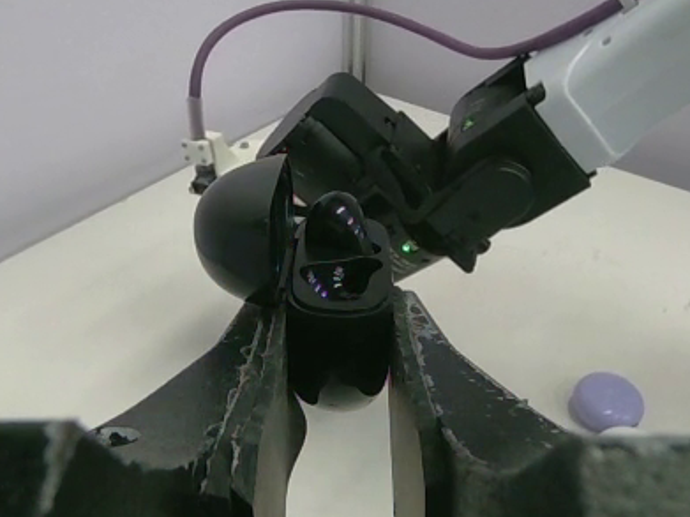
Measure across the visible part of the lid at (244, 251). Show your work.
Actual size: about 2.7 cm
Opposite edges: (244, 164), (244, 299)
Size in pixels = 299 - 164 = 135 px
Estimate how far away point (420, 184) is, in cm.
36.2
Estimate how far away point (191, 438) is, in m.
0.072
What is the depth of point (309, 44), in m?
0.936
